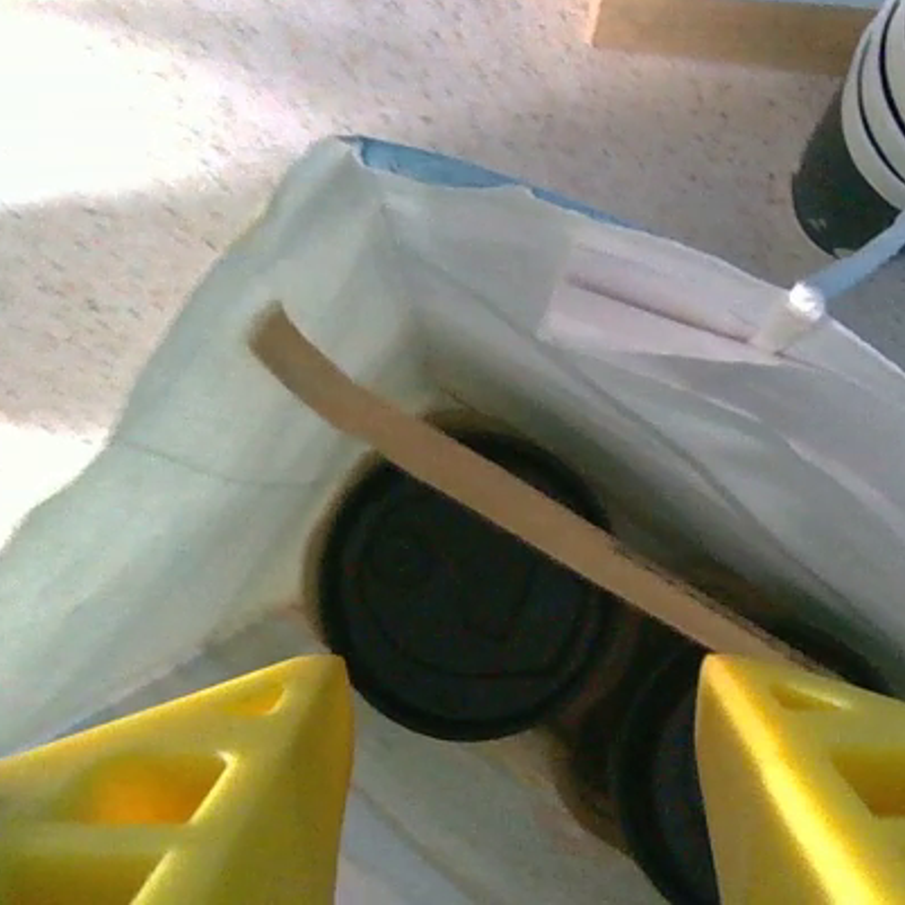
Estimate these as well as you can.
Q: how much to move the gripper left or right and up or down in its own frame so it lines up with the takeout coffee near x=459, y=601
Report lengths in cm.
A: left: 1.6 cm, then down: 9.3 cm
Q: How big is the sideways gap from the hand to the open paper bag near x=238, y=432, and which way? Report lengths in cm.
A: left: 4.8 cm
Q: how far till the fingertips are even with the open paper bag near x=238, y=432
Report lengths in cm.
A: about 6.2 cm
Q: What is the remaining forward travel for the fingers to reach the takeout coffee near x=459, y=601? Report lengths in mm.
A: about 123 mm
